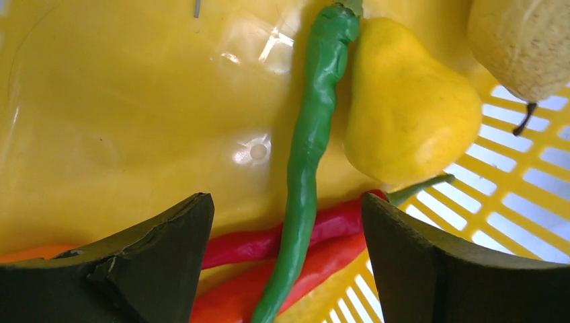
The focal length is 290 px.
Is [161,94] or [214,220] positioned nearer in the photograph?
[161,94]

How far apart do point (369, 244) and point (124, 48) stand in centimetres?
15.2

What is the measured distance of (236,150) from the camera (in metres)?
0.184

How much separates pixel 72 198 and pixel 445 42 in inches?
9.88

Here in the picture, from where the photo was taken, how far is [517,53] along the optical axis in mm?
149

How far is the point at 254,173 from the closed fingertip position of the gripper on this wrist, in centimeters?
5.1

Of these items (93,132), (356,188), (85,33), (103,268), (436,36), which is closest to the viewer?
(103,268)

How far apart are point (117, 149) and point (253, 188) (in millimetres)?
85

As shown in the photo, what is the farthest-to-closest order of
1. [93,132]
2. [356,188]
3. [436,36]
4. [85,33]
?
[356,188]
[436,36]
[93,132]
[85,33]

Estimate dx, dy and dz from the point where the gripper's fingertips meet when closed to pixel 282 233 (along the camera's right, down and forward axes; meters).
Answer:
(-0.001, 0.025, 0.041)

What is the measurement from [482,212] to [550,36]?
0.105 m

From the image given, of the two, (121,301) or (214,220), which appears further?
(214,220)

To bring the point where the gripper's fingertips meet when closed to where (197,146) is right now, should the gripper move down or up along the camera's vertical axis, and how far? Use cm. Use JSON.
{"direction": "up", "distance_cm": 3.1}

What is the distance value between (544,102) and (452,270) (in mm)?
165

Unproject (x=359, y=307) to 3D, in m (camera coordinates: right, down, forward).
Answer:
(0.061, 0.117, 0.241)

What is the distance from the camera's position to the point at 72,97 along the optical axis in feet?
0.473

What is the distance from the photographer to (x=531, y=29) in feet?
0.462

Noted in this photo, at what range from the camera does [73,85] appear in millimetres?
142

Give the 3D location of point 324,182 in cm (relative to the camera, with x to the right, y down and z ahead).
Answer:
(2.8, 1.2, 21.3)

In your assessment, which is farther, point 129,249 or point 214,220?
point 214,220

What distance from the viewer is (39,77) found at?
136 mm

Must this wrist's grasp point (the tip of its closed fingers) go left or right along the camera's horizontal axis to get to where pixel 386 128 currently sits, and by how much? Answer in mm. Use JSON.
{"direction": "right", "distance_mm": 53}

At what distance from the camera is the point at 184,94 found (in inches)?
6.29

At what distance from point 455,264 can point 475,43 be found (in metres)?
0.152

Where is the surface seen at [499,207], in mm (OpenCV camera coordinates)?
(133, 25, 178)

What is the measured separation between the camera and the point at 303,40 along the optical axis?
165 mm

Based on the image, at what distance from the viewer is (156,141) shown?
167mm
